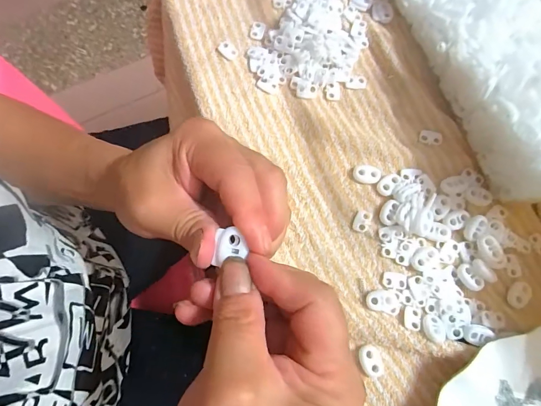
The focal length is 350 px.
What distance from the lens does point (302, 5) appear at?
1.065 ft

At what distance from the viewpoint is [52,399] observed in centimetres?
18.2

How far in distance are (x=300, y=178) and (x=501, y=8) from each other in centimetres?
21.6

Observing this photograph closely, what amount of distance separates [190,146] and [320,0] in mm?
238

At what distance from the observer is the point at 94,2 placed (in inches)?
36.46

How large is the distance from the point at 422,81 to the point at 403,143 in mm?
62

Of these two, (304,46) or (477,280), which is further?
(304,46)

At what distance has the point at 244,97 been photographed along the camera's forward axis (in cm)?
31.7

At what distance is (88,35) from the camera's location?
0.91 meters

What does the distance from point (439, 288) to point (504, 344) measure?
5.4 centimetres

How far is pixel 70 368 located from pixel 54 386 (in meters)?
0.01

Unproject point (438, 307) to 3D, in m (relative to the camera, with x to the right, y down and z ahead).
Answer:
(0.130, 0.081, 0.274)

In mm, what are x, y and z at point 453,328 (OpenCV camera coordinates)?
(137, 94, 267)

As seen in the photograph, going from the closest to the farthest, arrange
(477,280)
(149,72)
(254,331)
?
(254,331) < (477,280) < (149,72)

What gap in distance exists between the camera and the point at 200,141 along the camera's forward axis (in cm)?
18.3

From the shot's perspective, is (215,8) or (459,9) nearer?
(459,9)

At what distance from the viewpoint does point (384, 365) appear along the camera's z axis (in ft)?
0.87

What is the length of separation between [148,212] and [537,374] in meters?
0.29

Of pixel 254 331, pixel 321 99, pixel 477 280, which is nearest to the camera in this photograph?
pixel 254 331

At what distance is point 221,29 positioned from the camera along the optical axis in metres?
0.33

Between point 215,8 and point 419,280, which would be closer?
point 419,280

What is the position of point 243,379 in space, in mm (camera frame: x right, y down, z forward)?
(-10, 64, 128)

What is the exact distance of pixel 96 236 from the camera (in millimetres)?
334
